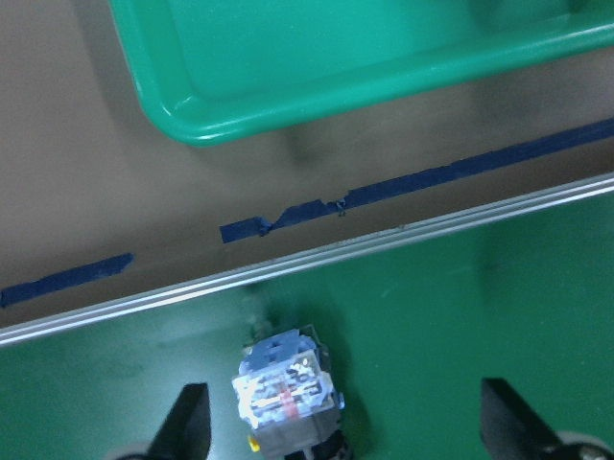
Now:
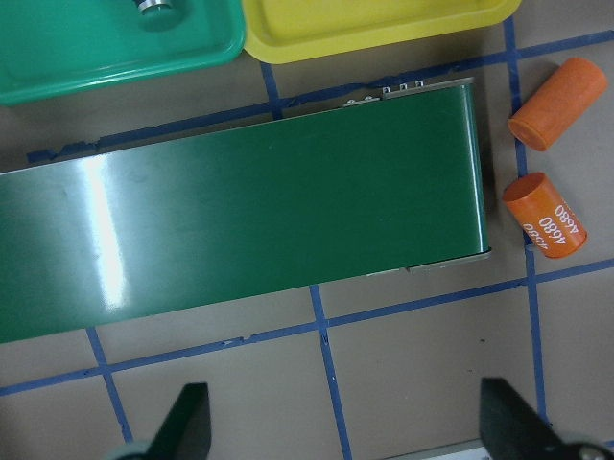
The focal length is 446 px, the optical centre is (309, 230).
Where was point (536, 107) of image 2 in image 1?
out of view
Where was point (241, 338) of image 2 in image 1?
out of view
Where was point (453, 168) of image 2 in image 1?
out of view
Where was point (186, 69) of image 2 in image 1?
[550, 58]
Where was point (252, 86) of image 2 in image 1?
out of view
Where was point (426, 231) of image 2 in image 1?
out of view
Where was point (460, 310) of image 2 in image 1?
out of view
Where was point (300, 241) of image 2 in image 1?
out of view
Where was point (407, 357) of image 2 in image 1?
out of view
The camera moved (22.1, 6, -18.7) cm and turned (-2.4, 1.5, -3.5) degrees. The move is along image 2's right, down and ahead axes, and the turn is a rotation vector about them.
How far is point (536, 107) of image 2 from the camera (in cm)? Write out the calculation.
Same point in image 1: out of view, so can't triangulate
Depth by eye ≈ 41.5 cm
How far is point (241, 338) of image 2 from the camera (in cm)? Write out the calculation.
Same point in image 1: out of view, so can't triangulate
Depth by eye ≈ 49.4 cm
